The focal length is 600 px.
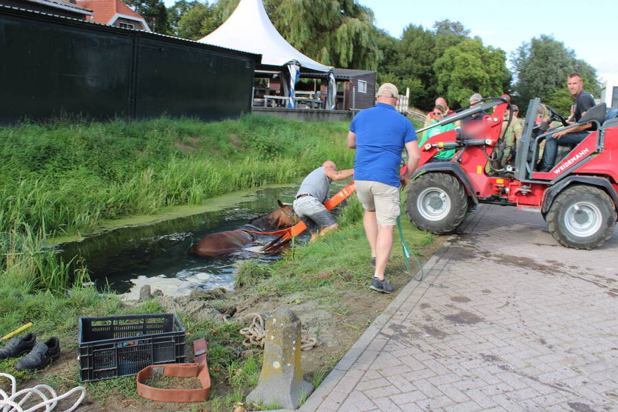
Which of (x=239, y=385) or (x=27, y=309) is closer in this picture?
(x=239, y=385)

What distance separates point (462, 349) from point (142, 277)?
14.2 feet

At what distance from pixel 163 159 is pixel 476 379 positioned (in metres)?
11.3

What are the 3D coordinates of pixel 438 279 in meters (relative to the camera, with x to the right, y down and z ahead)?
(1.39, 0.80, 6.42)

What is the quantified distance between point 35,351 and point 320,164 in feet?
51.1

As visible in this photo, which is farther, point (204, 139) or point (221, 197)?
point (204, 139)

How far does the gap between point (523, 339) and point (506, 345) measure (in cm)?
25

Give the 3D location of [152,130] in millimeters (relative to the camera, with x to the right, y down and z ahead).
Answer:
(-4037, -1953, 15342)

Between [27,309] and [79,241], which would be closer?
[27,309]

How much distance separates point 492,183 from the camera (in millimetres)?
8754

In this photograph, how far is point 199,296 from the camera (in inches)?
243

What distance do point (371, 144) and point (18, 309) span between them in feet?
11.6

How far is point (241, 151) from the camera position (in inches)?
693

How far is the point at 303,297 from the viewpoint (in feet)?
19.2

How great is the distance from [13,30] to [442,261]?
10648 mm

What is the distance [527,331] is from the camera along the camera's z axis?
5.00 metres

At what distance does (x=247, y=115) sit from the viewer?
68.9 feet

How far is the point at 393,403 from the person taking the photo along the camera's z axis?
3.69m

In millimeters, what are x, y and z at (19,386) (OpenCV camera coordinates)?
(-1879, 1172, 3836)

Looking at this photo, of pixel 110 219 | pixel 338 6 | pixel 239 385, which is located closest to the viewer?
pixel 239 385

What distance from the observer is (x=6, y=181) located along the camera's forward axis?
996cm

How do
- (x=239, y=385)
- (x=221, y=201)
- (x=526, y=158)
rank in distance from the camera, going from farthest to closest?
(x=221, y=201), (x=526, y=158), (x=239, y=385)

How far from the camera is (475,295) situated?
591 centimetres
